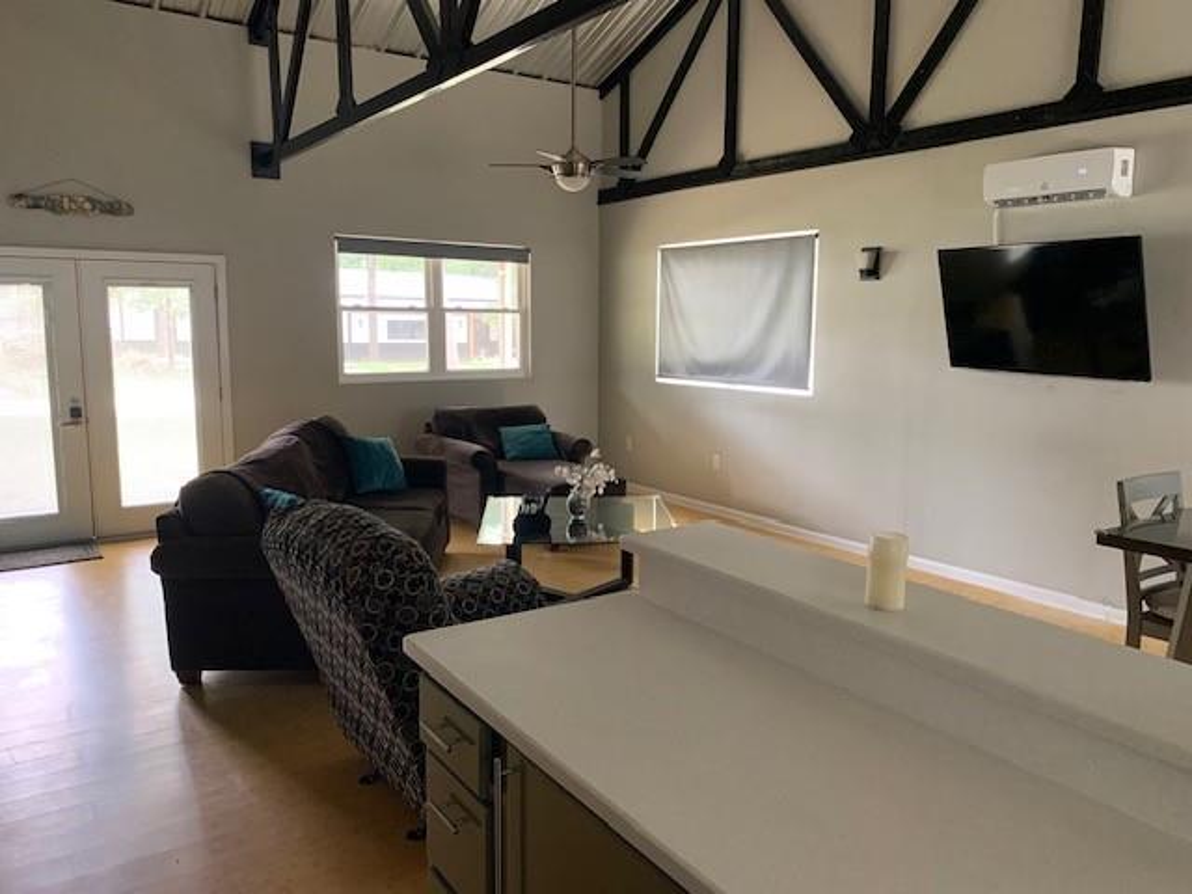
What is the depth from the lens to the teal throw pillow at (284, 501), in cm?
361.6
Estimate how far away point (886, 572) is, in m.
1.617
